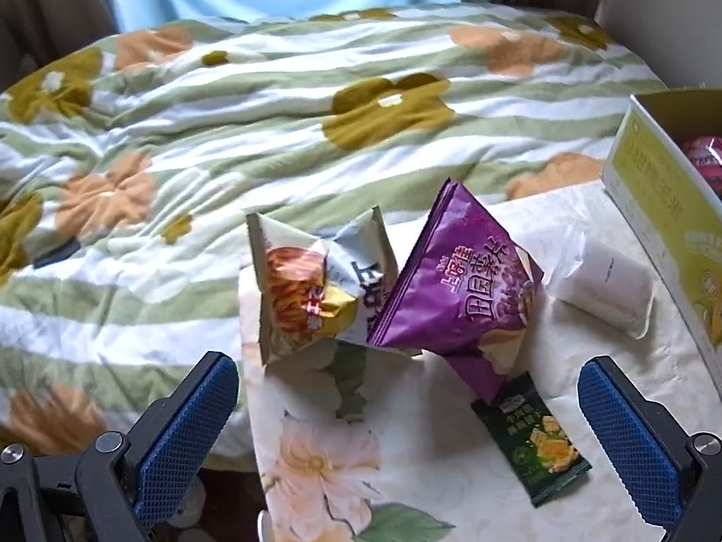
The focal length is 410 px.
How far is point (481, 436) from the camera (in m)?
0.280
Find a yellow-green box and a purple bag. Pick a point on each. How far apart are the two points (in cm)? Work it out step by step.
Yellow-green box: pixel (691, 235), depth: about 30.7 cm
Purple bag: pixel (463, 295), depth: about 27.2 cm
Gap in the image plane: about 22.3 cm
Depth gap = 30.7 - 27.2 = 3.5 cm
Distance = sqrt(gap in the image plane^2 + depth gap^2) = sqrt(22.3^2 + 3.5^2) = 22.6 cm
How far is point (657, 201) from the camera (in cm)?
34.6
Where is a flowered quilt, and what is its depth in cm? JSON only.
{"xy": [78, 280], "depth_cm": 52.3}
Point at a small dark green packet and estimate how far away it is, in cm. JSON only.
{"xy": [533, 441], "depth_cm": 26.9}
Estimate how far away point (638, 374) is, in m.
0.308
